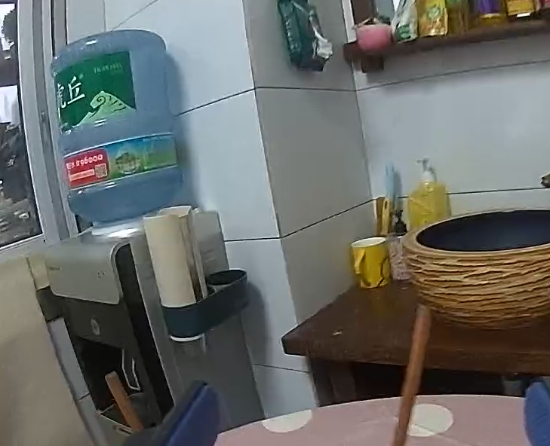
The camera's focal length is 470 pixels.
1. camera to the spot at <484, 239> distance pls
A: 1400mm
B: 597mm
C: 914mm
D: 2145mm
C
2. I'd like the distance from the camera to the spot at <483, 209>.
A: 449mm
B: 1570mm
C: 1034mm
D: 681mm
C
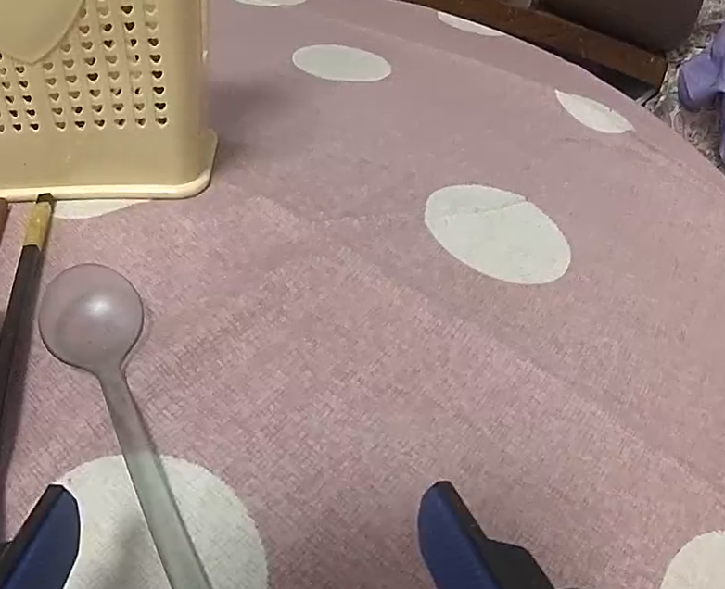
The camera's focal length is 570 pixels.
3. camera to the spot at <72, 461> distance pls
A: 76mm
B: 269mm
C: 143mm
C
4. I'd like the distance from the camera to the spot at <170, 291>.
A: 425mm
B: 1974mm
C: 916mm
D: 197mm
D
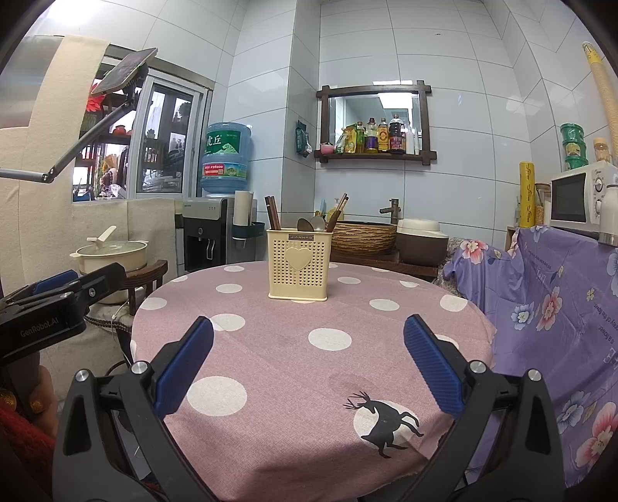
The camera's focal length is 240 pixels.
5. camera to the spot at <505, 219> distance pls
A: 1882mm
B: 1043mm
B
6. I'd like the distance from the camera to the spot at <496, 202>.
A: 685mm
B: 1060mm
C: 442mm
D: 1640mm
B
